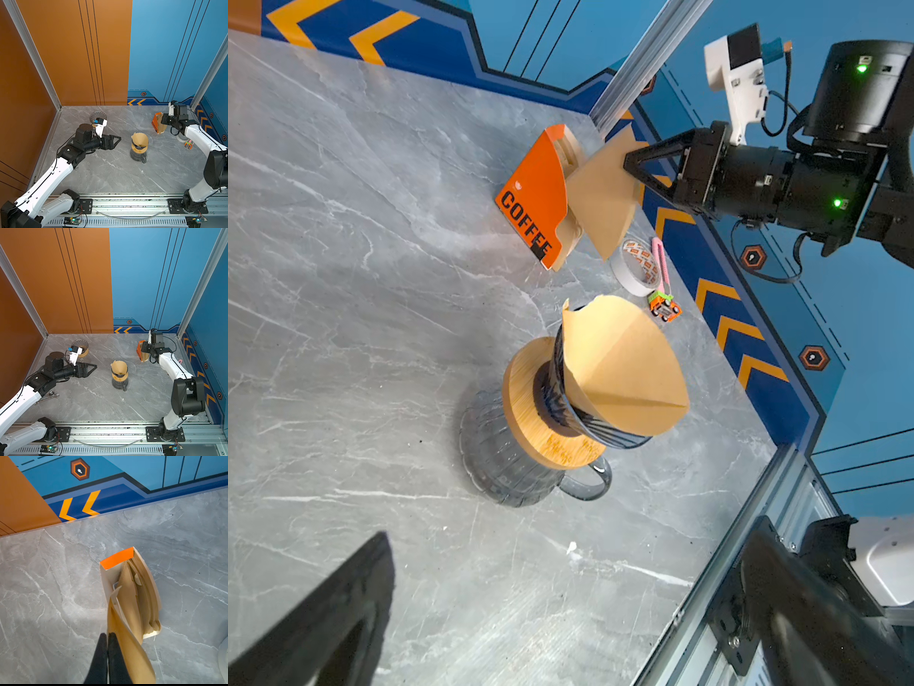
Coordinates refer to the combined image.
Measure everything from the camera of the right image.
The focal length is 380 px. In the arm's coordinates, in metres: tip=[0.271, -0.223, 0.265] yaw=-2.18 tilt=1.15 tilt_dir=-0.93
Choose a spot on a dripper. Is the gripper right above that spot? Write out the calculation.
Dripper: at (563, 386)
Where the gripper would land: (352, 592)
Error right in the image ≈ 0.057 m
Error up in the image ≈ 0.095 m
Image right, in the arm's axes = (cos(yaw), sin(yaw)) = (cos(-2.18), sin(-2.18)) = (-0.572, -0.820)
Image up, in the arm's axes = (-sin(yaw), cos(yaw)) = (0.820, -0.572)
Move = error right * image right + error up * image up = 0.057 * (-0.572, -0.820) + 0.095 * (0.820, -0.572) = (0.045, -0.101) m
Target = tip + move = (0.271, -0.223) + (0.045, -0.101) = (0.316, -0.324) m
Distance to move = sqrt(0.045^2 + (-0.101)^2) = 0.111 m
Lined up (within 0.02 m)? 0.111 >= 0.02, so no
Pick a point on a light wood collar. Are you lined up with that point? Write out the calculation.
Light wood collar: at (520, 403)
Where the gripper would land: (352, 592)
Error right in the image ≈ 0.060 m
Error up in the image ≈ 0.105 m
Image right, in the arm's axes = (cos(yaw), sin(yaw)) = (cos(-2.18), sin(-2.18)) = (-0.572, -0.820)
Image up, in the arm's axes = (-sin(yaw), cos(yaw)) = (0.820, -0.572)
Move = error right * image right + error up * image up = 0.060 * (-0.572, -0.820) + 0.105 * (0.820, -0.572) = (0.052, -0.109) m
Target = tip + move = (0.271, -0.223) + (0.052, -0.109) = (0.323, -0.332) m
Distance to move = sqrt(0.052^2 + (-0.109)^2) = 0.121 m
Lined up (within 0.02 m)? 0.121 >= 0.02, so no
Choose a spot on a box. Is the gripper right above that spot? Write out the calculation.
Box: at (533, 190)
Where the gripper would land: (352, 592)
Error right in the image ≈ 0.080 m
Error up in the image ≈ 0.391 m
Image right, in the arm's axes = (cos(yaw), sin(yaw)) = (cos(-2.18), sin(-2.18)) = (-0.572, -0.820)
Image up, in the arm's axes = (-sin(yaw), cos(yaw)) = (0.820, -0.572)
Move = error right * image right + error up * image up = 0.080 * (-0.572, -0.820) + 0.391 * (0.820, -0.572) = (0.275, -0.289) m
Target = tip + move = (0.271, -0.223) + (0.275, -0.289) = (0.546, -0.512) m
Distance to move = sqrt(0.275^2 + (-0.289)^2) = 0.399 m
Lined up (within 0.02 m)? 0.399 >= 0.02, so no
